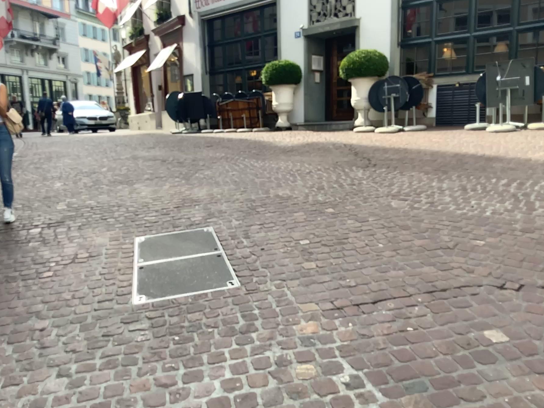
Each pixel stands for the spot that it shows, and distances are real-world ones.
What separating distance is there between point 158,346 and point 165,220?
7.40 feet

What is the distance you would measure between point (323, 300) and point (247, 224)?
164cm

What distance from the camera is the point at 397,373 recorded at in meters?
2.09

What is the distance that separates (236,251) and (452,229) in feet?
5.52

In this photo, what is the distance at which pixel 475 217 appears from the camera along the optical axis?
4022mm

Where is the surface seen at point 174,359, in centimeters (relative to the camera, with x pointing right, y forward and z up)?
(-46, 228, -73)

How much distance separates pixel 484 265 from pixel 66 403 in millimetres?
2502

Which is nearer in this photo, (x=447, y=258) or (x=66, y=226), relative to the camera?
(x=447, y=258)

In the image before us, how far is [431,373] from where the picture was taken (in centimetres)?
208

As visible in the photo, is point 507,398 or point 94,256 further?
point 94,256

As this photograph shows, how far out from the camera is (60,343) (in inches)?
97.1

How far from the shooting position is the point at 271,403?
6.40 ft

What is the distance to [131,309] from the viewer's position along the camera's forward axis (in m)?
2.80

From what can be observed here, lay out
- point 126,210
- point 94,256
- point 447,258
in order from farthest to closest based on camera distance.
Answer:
point 126,210 > point 94,256 > point 447,258

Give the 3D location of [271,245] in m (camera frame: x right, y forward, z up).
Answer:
(-0.01, 3.72, -0.32)

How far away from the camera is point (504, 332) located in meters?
2.36

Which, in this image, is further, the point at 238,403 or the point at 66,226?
the point at 66,226

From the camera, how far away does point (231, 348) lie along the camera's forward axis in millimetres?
2347

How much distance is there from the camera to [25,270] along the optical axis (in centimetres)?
346

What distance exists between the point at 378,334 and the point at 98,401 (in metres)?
1.32

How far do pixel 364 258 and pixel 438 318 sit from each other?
2.90 ft

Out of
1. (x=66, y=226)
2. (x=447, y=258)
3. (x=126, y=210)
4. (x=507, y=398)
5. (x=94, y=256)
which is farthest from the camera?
(x=126, y=210)

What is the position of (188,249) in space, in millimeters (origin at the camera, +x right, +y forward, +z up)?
(-645, 3730, -353)
